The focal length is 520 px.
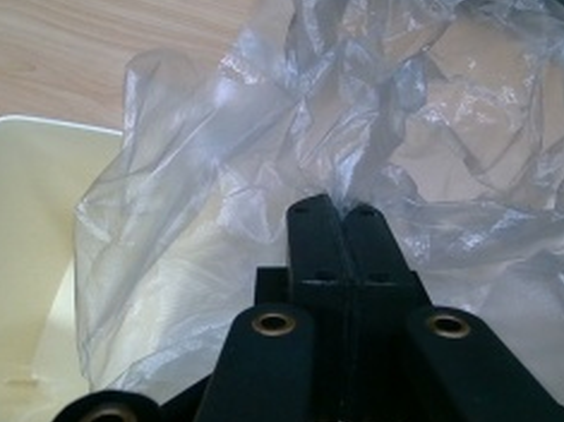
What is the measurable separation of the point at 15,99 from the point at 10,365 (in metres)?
0.241

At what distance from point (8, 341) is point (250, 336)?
0.341 metres

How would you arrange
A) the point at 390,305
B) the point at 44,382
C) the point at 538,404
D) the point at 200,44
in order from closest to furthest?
the point at 538,404 → the point at 390,305 → the point at 44,382 → the point at 200,44

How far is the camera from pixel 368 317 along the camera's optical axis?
0.080 m

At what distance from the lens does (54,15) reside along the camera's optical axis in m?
0.498

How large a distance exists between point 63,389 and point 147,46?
299 mm

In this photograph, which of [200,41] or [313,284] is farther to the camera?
[200,41]

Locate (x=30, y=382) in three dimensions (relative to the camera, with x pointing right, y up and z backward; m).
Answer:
(-0.177, -0.121, -0.368)

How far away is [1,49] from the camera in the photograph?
0.490m

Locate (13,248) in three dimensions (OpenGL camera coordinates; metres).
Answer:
(-0.175, -0.024, -0.339)

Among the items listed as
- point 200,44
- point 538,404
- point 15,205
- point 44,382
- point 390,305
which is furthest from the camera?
point 200,44

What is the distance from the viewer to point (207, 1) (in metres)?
0.490

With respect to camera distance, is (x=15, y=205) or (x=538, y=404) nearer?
(x=538, y=404)

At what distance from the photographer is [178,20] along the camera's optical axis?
484 mm

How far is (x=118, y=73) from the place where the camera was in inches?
18.45

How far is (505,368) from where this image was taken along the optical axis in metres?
0.063

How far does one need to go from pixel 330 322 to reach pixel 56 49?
0.488m

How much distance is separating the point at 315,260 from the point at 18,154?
0.281 meters

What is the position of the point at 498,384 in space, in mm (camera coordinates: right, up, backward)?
(25, -20, -61)

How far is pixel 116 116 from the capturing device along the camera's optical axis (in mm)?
453

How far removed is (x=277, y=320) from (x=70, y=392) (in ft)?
1.146

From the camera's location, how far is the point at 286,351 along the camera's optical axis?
66 mm

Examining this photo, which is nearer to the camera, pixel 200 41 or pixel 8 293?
pixel 8 293
